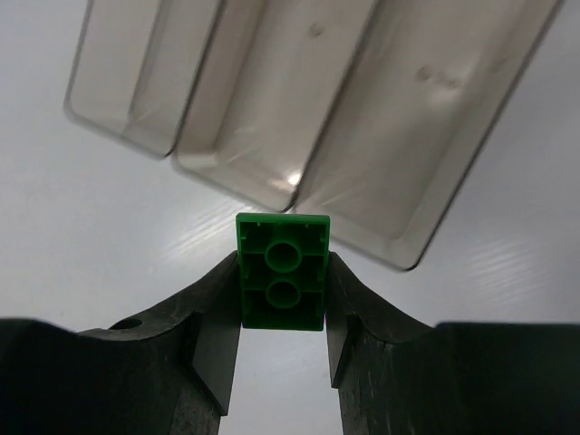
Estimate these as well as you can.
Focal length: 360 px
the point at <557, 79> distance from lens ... 221 millimetres
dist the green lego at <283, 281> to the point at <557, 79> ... 221 millimetres
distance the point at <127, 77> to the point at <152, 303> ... 184 millimetres
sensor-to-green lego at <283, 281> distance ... 128 millimetres
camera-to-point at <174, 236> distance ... 289 millimetres
